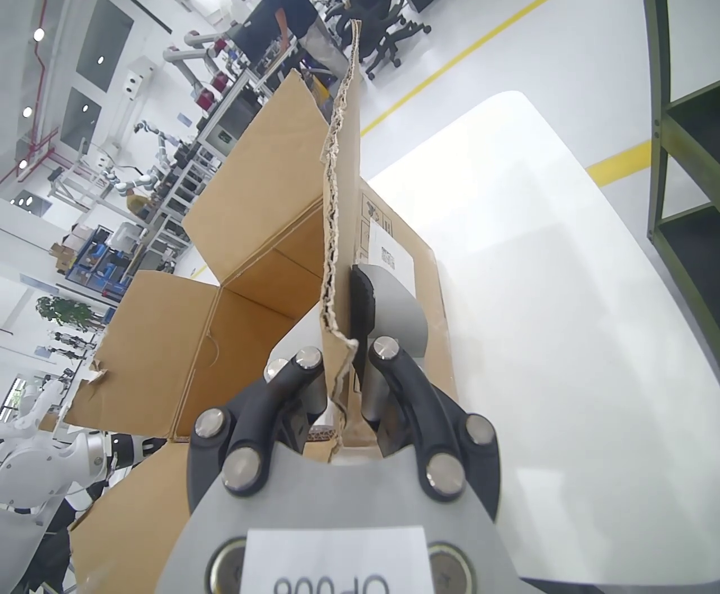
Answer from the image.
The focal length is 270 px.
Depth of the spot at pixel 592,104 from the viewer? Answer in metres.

That's 1.007 m.

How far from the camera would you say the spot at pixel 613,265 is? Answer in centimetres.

It's 22.7 cm away.

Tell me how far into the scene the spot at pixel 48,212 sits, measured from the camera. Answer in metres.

I'd say 4.082 m.

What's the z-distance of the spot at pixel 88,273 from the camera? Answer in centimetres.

Maybe 412.5 cm.

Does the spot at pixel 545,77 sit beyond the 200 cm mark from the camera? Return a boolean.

false

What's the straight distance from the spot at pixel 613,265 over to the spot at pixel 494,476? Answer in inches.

Close to 10.9 in.

